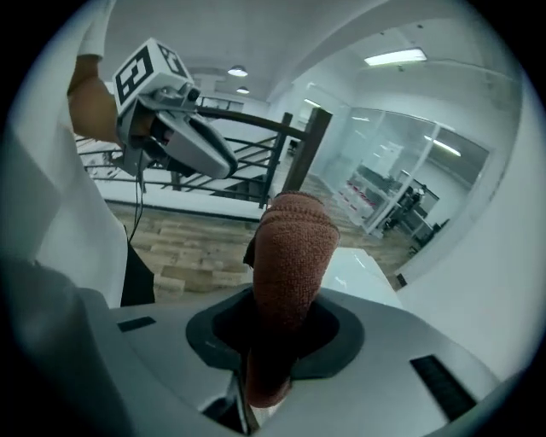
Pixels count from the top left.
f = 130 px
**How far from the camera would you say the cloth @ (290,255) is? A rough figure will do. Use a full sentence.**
The image puts the cloth @ (290,255) at a depth of 7 cm.

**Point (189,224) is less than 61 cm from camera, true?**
no

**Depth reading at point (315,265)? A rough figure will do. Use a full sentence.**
The camera sees point (315,265) at a depth of 7 cm.

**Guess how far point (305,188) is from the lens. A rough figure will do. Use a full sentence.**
Measured from the camera, point (305,188) is 280 cm away.

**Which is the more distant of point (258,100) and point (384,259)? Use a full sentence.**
As for point (258,100) and point (384,259), the farther away is point (258,100).

